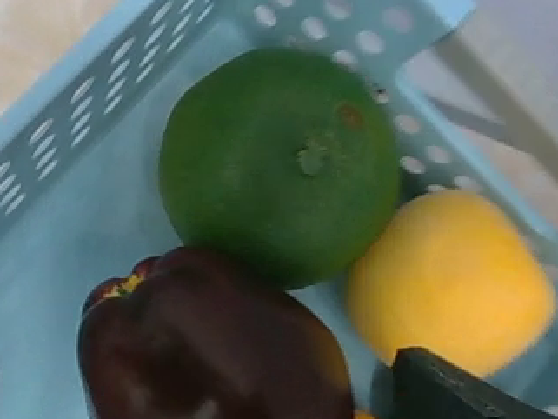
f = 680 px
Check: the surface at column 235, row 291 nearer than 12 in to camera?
Yes.

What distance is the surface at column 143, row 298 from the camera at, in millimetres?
Estimated at 176 mm.

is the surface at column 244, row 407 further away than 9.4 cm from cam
Yes.

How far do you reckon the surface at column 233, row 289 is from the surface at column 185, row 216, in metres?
The distance is about 0.036 m.

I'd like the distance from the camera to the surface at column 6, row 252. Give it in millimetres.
The depth is 220 mm.

